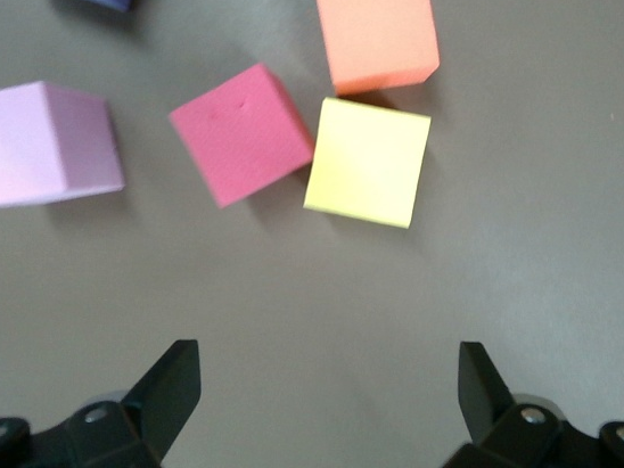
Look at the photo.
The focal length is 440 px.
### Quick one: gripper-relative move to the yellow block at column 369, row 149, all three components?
1.7 centimeters right; 8.2 centimeters up; 8.7 centimeters forward.

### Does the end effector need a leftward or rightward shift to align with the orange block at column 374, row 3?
Right.

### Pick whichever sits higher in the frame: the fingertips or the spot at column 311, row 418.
The fingertips.

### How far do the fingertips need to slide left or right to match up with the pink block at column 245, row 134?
5.2 centimeters left.

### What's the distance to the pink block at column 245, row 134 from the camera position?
24.5 centimeters.

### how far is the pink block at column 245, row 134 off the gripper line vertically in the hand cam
9.1 centimeters up.

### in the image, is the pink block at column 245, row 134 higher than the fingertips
Yes.

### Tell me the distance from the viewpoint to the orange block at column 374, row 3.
23.8 centimeters.

